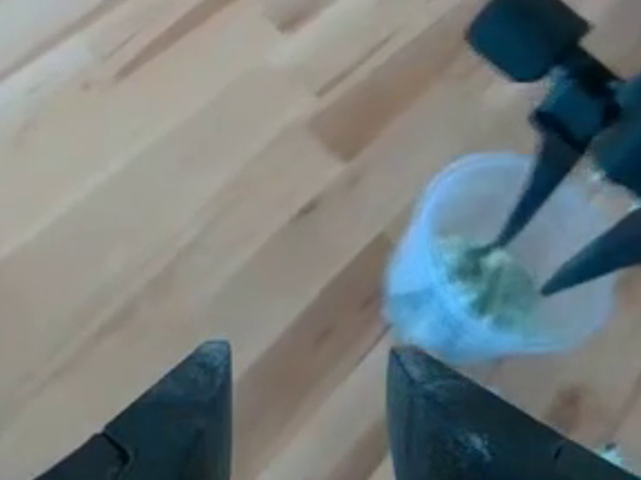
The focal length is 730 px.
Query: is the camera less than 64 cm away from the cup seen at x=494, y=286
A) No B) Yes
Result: B)
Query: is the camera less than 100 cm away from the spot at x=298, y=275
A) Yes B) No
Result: A)
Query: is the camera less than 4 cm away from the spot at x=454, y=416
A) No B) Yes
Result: A)
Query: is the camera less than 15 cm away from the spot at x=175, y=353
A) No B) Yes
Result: A)
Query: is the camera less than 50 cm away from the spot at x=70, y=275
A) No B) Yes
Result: B)
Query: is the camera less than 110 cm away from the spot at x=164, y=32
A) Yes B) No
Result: A)
